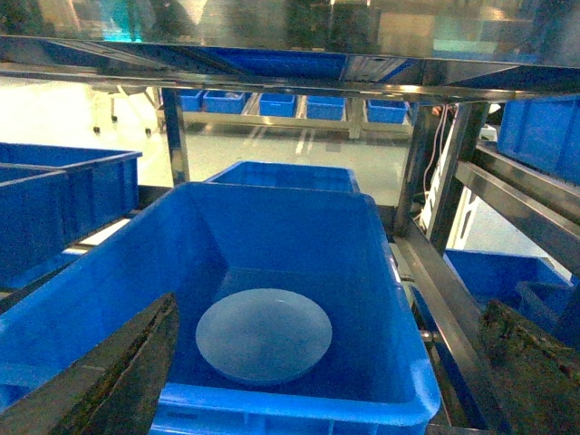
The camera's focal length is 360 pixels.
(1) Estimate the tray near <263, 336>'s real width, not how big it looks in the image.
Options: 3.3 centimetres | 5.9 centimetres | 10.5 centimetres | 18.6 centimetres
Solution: 18.6 centimetres
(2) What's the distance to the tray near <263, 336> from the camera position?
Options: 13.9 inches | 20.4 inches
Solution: 20.4 inches
